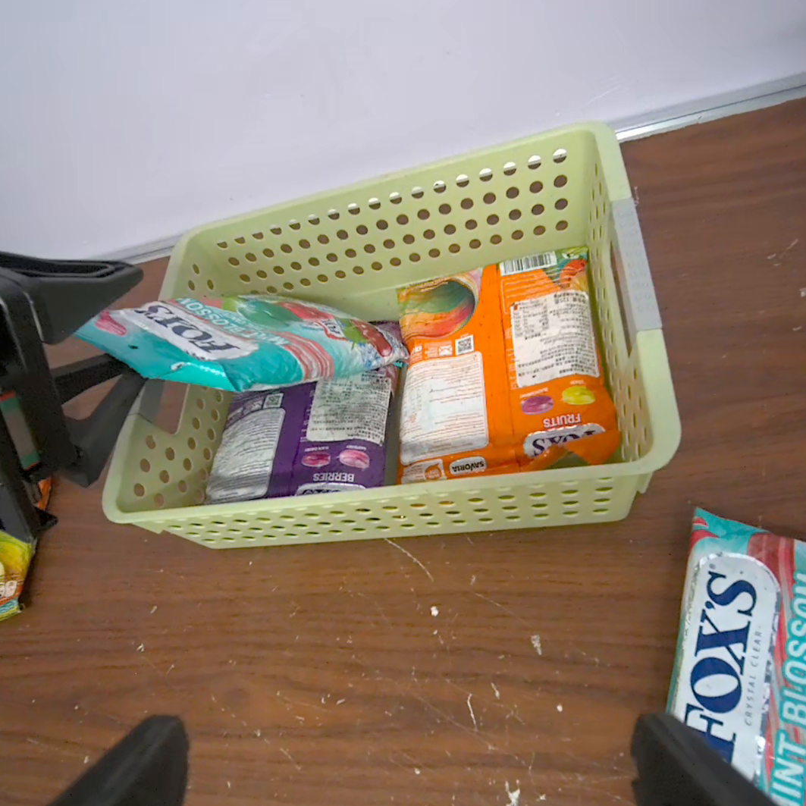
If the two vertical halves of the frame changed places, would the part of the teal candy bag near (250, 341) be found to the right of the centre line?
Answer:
yes
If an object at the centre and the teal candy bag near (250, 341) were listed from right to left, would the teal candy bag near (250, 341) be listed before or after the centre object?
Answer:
after
